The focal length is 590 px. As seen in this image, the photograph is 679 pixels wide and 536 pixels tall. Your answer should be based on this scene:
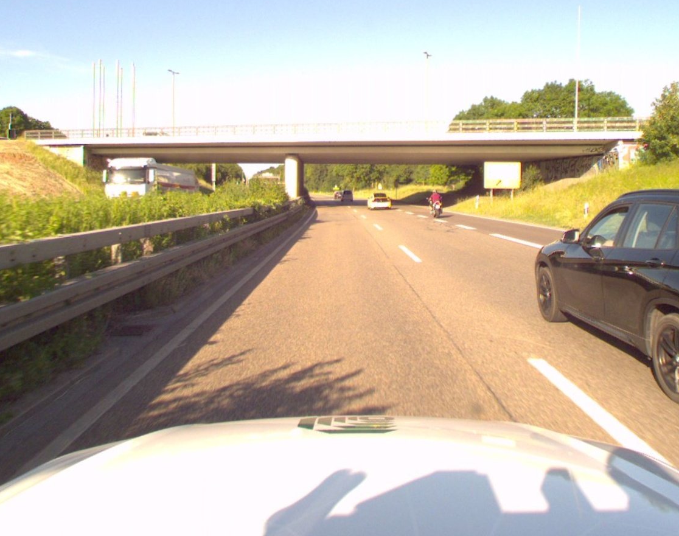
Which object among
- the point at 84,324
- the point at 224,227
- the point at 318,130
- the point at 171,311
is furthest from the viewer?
the point at 318,130

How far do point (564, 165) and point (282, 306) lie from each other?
51.5m

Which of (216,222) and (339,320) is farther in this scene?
(216,222)

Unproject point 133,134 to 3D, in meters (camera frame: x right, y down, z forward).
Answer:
(-21.63, -13.84, 60.58)

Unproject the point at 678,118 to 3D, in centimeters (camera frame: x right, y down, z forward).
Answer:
(2183, -948, 3714)

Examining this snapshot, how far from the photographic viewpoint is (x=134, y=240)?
8219 millimetres

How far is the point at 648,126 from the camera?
3847cm

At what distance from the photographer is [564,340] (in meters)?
6.08

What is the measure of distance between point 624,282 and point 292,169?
177 ft

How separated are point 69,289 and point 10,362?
78 centimetres

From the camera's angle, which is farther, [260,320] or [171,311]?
[171,311]

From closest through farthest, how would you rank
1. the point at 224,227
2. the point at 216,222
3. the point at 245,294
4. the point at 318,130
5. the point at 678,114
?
the point at 245,294
the point at 224,227
the point at 216,222
the point at 678,114
the point at 318,130

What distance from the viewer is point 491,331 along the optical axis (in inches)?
254

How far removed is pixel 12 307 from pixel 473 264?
926cm

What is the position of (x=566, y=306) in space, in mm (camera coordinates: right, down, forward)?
(2470, 398, 6541)

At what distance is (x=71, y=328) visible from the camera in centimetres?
568

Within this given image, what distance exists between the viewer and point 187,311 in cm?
778

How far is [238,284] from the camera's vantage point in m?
10.1

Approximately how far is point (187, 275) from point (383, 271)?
3.96 metres

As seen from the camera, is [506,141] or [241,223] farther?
[506,141]

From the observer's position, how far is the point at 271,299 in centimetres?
862

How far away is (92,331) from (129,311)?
1562mm

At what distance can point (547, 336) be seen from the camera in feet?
20.1
